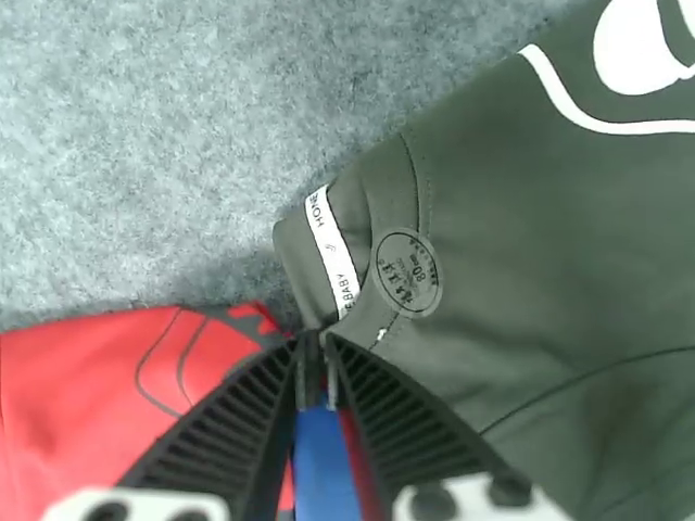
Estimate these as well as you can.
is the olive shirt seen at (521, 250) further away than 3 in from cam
yep

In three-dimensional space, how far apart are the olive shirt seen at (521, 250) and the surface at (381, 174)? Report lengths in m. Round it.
Roughly 0.06 m.

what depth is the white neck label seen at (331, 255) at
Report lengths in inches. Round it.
About 7 in from the camera.

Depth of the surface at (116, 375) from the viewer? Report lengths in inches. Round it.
7 in, roughly.

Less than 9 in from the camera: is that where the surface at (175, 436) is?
yep

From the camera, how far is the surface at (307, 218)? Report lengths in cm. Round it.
Looks like 19 cm.

